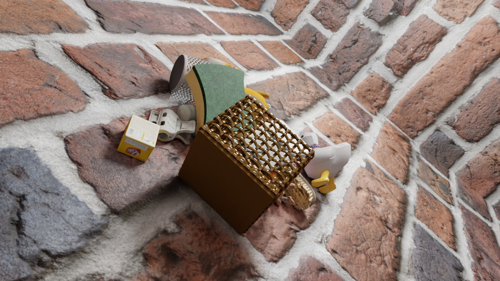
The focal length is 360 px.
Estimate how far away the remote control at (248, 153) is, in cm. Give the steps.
Opposite edges: (247, 145), (251, 163)
Actual span parallel to the image plane ≈ 6.1 cm
Span in pixels = √((251 − 247)² + (163 − 145)²) = 18 px
Distance from the camera = focal length × actual span / span in pixels = 360 × 6.1 / 18 = 122.0 cm
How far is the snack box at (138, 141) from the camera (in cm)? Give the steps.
Opposite edges: (147, 119), (131, 157)
Actual span parallel to the image plane ≈ 11.0 cm
Span in pixels = √((147 − 131)² + (157 − 119)²) = 41 px
Distance from the camera = focal length × actual span / span in pixels = 360 × 11.0 / 41 = 96.6 cm
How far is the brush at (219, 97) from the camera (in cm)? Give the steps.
Opposite edges: (198, 64), (198, 131)
Actual span parallel to the image plane ≈ 22.5 cm
Span in pixels = 131 − 64 = 67 px
Distance from the camera = focal length × actual span / span in pixels = 360 × 22.5 / 67 = 120.9 cm
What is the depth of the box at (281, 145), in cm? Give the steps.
Opposite edges: (265, 130), (300, 163)
Actual span parallel to the image plane ≈ 16.2 cm
Span in pixels = √((300 − 265)² + (163 − 130)²) = 48 px
Distance from the camera = focal length × actual span / span in pixels = 360 × 16.2 / 48 = 121.5 cm
